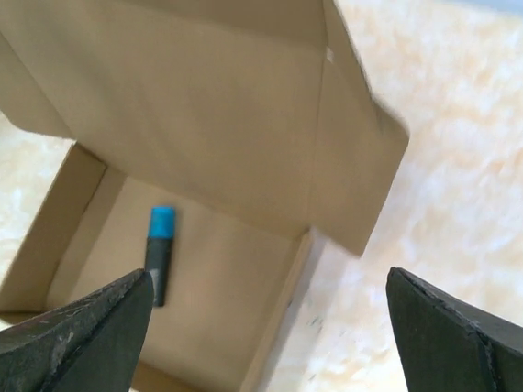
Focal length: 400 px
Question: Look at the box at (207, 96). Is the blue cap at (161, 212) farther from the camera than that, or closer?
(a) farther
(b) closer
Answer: a

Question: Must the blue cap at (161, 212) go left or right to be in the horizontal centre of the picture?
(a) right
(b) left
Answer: a

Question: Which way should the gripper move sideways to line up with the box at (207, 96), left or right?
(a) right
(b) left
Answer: b

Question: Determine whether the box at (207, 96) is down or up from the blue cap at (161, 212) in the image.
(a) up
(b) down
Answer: a

